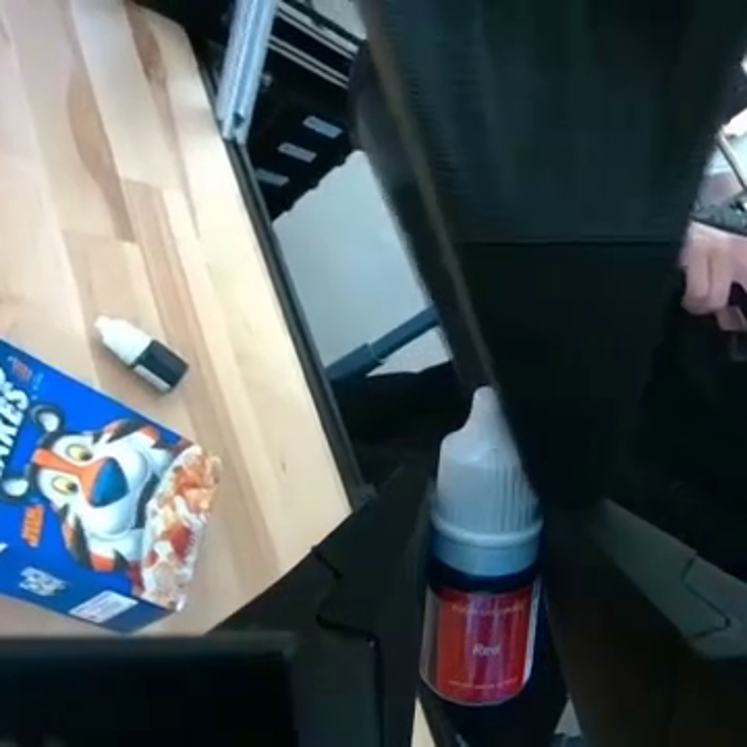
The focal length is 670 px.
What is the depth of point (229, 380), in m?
0.386
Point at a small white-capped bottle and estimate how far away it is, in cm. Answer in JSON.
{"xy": [140, 351], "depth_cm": 33.1}
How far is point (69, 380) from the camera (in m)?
0.266
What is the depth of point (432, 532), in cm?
9.7
